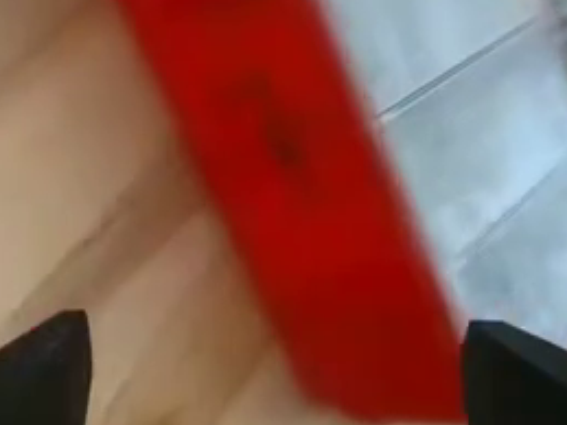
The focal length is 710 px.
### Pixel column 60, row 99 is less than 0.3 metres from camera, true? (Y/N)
Y.

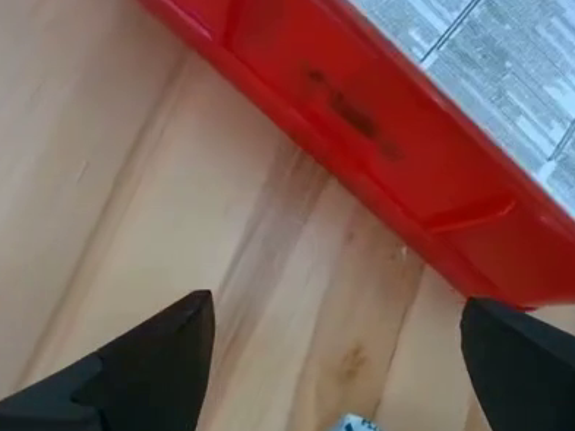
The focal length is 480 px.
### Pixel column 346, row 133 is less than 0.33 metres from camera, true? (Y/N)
Y.

